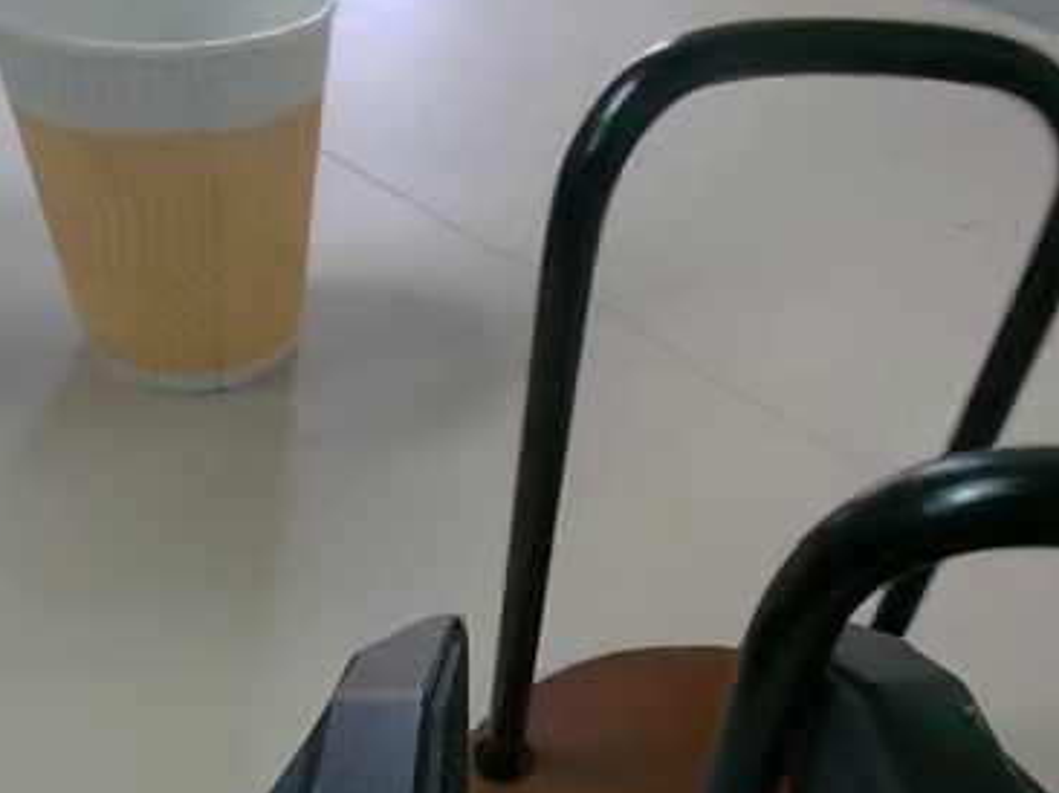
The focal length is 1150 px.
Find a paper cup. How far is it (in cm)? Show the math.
Position in the image: (163, 65)
Endpoints: (24, 149), (315, 180)
Size in the image = √((315 − 24)² + (180 − 149)²) = 293 px
True size ≈ 6.4 cm
Depth = focal length × true size / size in the image = 1150 × 6.4 / 293 = 25.1 cm
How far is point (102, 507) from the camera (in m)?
0.247
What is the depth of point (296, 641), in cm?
22.1
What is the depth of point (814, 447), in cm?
28.4
